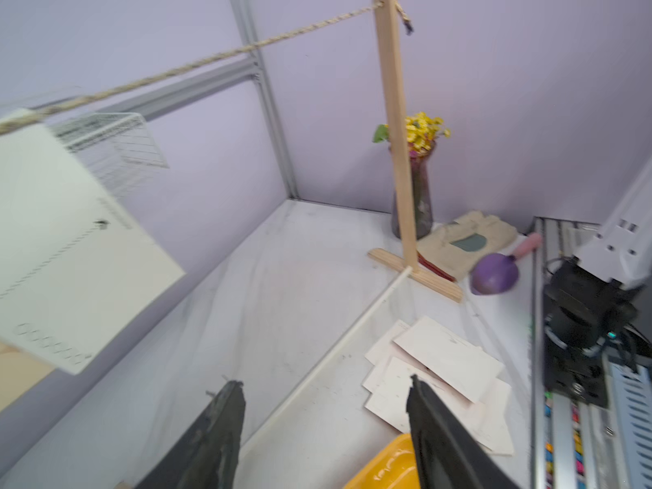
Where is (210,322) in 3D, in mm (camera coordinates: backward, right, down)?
(-601, -250, 158)

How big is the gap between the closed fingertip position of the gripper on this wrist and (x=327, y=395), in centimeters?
39.3

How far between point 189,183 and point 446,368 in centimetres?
64.6

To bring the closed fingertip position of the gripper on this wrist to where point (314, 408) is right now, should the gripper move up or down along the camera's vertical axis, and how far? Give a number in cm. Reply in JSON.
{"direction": "down", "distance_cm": 19.2}

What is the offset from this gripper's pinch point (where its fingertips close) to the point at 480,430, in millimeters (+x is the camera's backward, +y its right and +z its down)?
(-275, 207, 185)

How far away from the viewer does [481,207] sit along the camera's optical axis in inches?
27.98

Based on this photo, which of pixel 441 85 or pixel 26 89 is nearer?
pixel 26 89

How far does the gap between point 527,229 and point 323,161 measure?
0.586 m

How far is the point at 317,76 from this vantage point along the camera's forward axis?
71.3cm

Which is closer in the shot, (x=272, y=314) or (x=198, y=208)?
(x=272, y=314)

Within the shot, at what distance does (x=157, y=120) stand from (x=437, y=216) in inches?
28.41

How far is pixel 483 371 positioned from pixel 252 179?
71.9 centimetres

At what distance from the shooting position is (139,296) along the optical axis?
8.76 inches

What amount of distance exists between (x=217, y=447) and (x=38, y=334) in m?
0.195

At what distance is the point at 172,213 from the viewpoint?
0.637 meters

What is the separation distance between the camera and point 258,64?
0.758 m

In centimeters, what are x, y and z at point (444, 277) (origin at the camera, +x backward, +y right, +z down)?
(-57.3, 24.8, 6.4)

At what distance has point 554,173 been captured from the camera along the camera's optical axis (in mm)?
591

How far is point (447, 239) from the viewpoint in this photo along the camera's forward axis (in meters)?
0.637

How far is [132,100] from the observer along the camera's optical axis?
1.707 feet

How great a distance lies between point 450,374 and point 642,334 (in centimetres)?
31.1

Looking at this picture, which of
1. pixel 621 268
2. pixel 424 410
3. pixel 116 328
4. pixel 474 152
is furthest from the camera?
pixel 474 152

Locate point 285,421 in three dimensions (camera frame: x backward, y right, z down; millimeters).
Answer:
(-430, -62, 256)

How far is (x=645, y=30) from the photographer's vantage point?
0.420 m

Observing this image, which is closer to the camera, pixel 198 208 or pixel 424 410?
pixel 424 410

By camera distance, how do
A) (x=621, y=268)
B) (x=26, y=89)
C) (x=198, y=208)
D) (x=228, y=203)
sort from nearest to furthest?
(x=621, y=268), (x=26, y=89), (x=198, y=208), (x=228, y=203)

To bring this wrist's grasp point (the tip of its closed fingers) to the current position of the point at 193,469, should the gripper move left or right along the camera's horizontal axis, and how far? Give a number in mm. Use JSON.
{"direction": "left", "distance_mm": 30}
